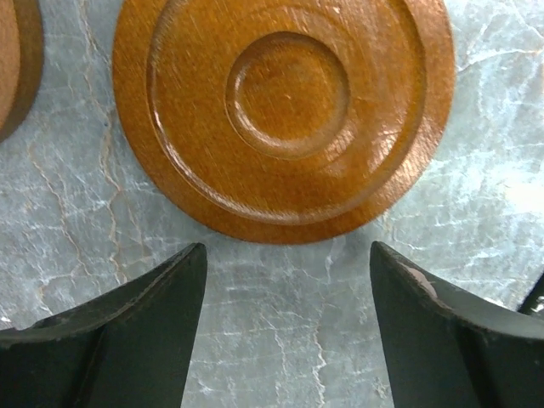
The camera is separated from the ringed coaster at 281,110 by 12.6 centimetres.
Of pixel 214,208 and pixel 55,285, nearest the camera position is pixel 214,208.
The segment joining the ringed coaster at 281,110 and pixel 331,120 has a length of 1.7 centimetres.
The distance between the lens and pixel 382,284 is 13.0 centimetres.
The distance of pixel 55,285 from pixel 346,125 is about 14.1 centimetres.
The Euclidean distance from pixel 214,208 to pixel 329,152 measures 4.6 centimetres.
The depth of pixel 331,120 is 12.6 centimetres.
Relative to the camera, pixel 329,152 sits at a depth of 12.9 centimetres.
